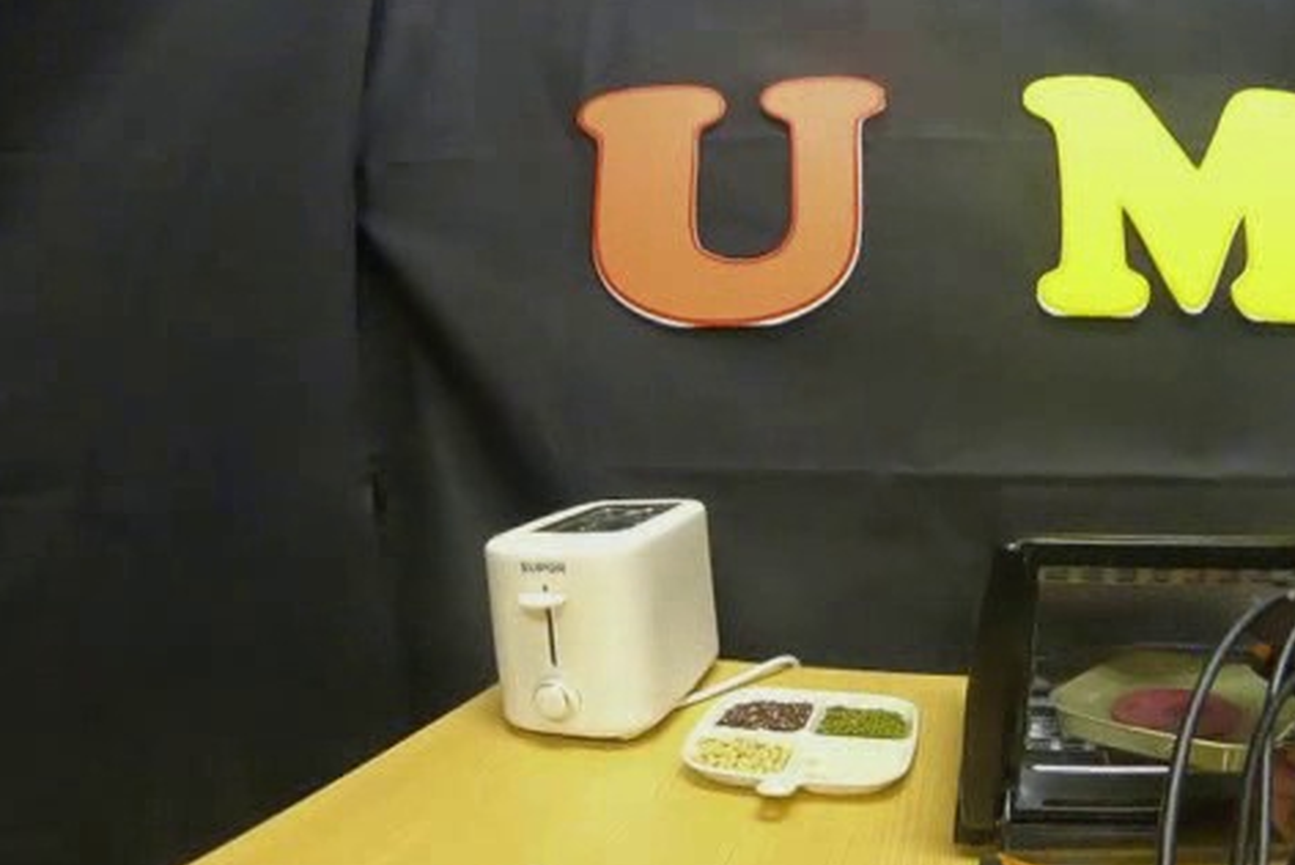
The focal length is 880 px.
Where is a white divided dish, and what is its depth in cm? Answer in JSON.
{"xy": [764, 748], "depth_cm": 54.3}
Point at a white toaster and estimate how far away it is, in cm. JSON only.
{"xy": [604, 624], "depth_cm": 56.8}
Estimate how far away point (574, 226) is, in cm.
81.5
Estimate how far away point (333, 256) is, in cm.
76.7
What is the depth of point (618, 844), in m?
0.447
